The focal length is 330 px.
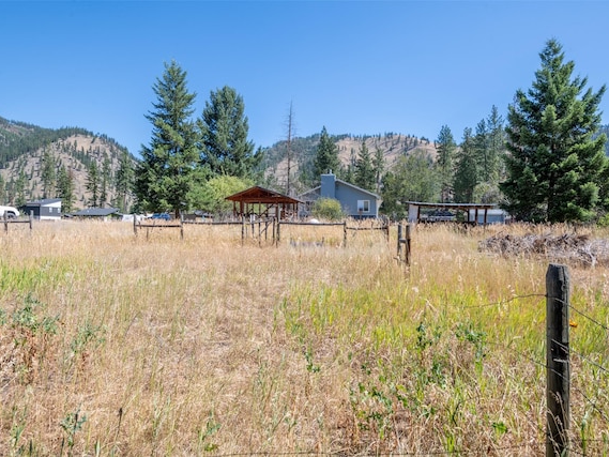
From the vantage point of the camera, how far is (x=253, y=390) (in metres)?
2.55

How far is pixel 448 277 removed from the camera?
215 inches

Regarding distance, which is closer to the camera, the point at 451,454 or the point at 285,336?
the point at 451,454

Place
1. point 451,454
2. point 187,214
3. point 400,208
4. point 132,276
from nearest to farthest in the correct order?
point 451,454 → point 132,276 → point 187,214 → point 400,208

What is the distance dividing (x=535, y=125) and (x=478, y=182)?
109ft

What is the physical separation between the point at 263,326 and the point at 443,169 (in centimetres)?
6232

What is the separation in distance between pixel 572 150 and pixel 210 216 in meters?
24.1

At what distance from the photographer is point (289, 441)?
1.97 meters

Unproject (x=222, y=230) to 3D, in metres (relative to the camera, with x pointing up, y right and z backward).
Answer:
(-0.09, -3.63, -14.32)

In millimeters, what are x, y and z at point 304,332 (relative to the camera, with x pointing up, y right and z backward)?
(-1186, -3, -3745)

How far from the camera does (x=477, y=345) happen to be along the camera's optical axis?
276 centimetres

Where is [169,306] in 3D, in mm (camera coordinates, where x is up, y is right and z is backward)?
(-1082, -1872, -4499)

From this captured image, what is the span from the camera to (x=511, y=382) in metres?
2.41

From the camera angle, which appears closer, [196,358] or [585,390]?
[585,390]

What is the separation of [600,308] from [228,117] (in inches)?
1619

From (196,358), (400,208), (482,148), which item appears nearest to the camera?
(196,358)

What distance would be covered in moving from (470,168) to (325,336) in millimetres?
51650

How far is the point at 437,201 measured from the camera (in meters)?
49.4

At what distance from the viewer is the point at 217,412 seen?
2313 mm

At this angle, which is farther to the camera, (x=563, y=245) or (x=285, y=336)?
(x=563, y=245)

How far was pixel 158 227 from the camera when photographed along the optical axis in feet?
44.5

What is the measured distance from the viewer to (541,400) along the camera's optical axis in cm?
222

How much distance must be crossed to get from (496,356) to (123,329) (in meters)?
3.75
